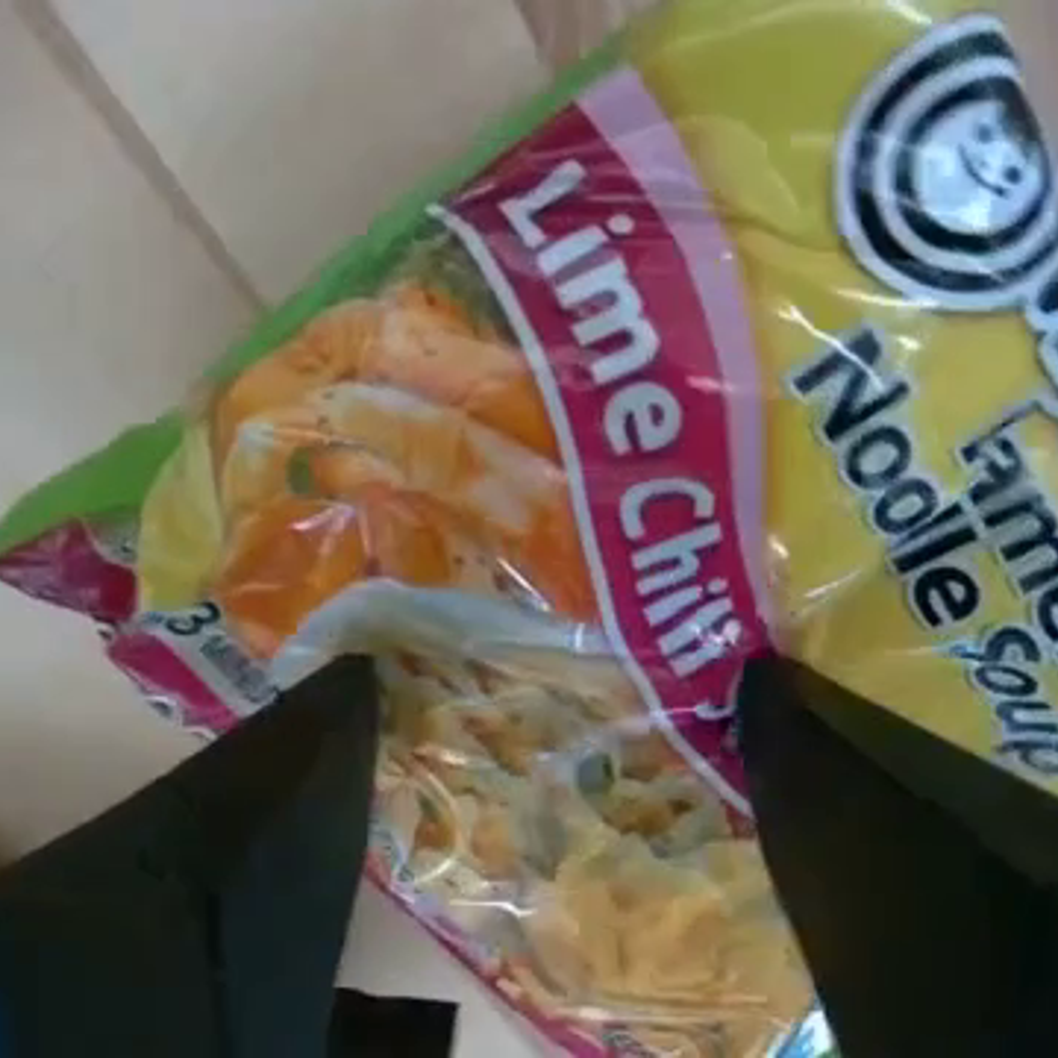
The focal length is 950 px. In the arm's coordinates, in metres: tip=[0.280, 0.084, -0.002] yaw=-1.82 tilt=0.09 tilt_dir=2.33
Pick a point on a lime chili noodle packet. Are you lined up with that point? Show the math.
Lime chili noodle packet: pixel (697, 559)
Spot straight below the gripper: (568, 698)
Offset right in the picture ≈ 0.011 m
Offset up in the picture ≈ 0.022 m
Picture right, in the arm's axes = (cos(yaw), sin(yaw)) = (cos(-1.82), sin(-1.82)) = (-0.247, -0.969)
Picture up, in the arm's axes = (-sin(yaw), cos(yaw)) = (0.969, -0.247)
Move = offset right * picture right + offset up * picture up = 0.011 * (-0.247, -0.969) + 0.022 * (0.969, -0.247) = (0.019, -0.016) m
New position = tip + move = (0.280, 0.084) + (0.019, -0.016) = (0.299, 0.068) m
Length of the move = sqrt(0.019^2 + (-0.016)^2) = 0.025 m
Lined up (within 0.02 m)? 0.025 >= 0.02, so no
